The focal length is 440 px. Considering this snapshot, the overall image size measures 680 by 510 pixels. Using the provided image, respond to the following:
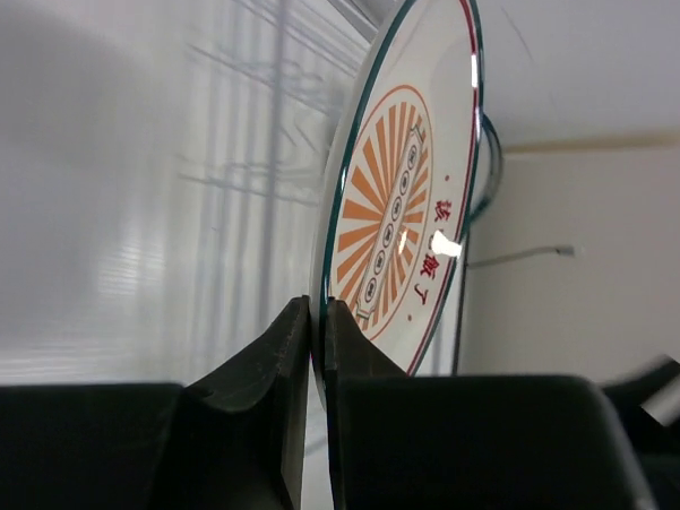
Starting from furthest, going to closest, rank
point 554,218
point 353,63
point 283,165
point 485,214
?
point 485,214 → point 554,218 → point 353,63 → point 283,165

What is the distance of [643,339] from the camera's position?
893 mm

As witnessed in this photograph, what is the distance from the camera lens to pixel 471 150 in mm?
254

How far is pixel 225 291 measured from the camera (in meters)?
0.41

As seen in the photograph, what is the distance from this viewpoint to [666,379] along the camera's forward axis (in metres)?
0.40

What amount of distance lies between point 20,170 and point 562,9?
651 mm

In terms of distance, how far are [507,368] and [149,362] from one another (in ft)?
2.95

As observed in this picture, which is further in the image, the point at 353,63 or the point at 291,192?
the point at 353,63

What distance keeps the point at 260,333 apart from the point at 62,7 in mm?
312

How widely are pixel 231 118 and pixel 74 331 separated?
0.734 ft

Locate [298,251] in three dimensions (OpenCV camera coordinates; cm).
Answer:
(-4.7, -0.4, 49.4)

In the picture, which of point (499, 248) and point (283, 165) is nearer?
point (283, 165)

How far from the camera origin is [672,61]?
2.202 ft

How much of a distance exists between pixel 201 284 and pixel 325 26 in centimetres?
33.5

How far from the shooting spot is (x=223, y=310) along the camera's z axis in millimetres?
413

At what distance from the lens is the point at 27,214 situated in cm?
27.5

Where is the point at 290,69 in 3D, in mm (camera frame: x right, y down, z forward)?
(-53, -198, 468)

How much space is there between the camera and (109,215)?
32.0 cm

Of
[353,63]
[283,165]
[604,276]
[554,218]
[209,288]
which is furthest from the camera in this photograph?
[554,218]

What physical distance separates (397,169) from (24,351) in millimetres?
261

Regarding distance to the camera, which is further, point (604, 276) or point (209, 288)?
point (604, 276)

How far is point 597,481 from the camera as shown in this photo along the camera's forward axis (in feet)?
0.10

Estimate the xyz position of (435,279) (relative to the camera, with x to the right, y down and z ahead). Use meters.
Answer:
(0.054, 0.014, 0.251)
